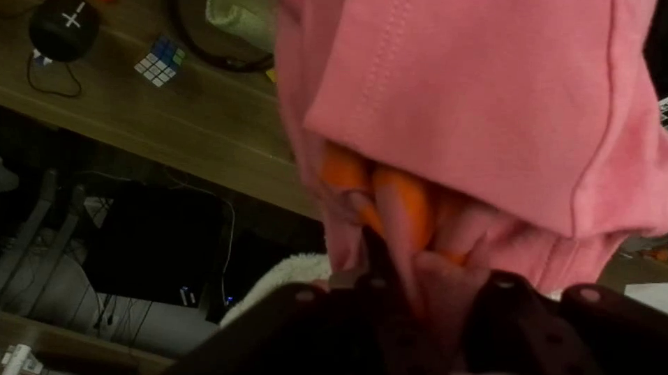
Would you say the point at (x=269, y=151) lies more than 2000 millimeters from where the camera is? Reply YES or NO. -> NO
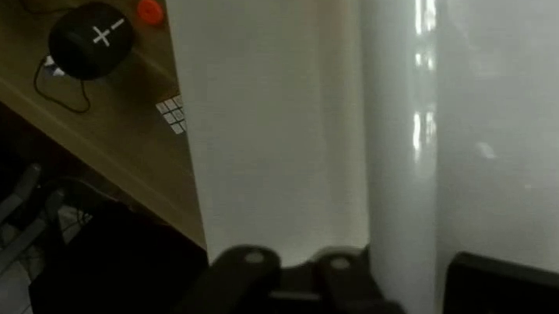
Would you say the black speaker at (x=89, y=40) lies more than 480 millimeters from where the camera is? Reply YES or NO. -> YES
